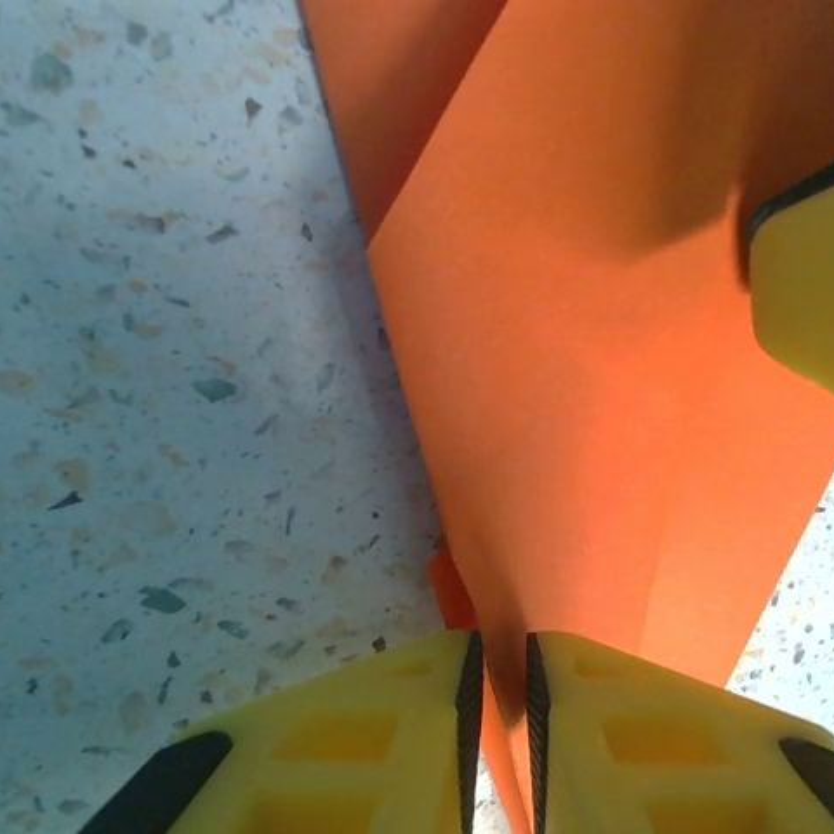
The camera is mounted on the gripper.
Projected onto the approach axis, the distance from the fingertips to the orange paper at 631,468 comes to 2 centimeters.
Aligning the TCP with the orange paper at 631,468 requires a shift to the right.
